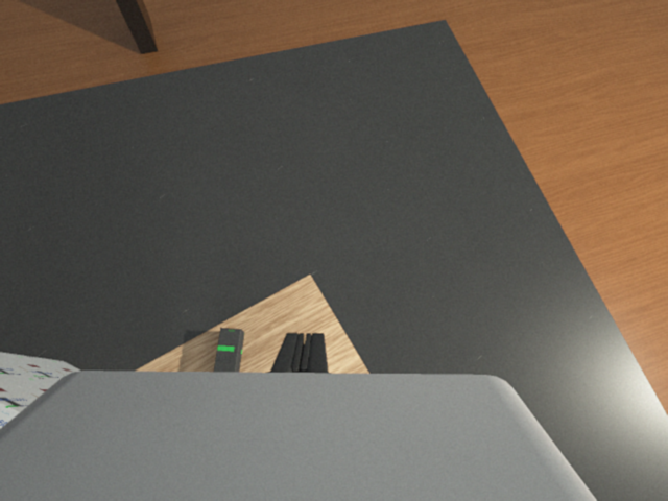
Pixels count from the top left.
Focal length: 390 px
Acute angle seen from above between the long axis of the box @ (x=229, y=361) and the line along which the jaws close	87 degrees
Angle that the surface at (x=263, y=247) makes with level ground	0 degrees
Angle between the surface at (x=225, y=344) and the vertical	90 degrees
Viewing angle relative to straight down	21 degrees
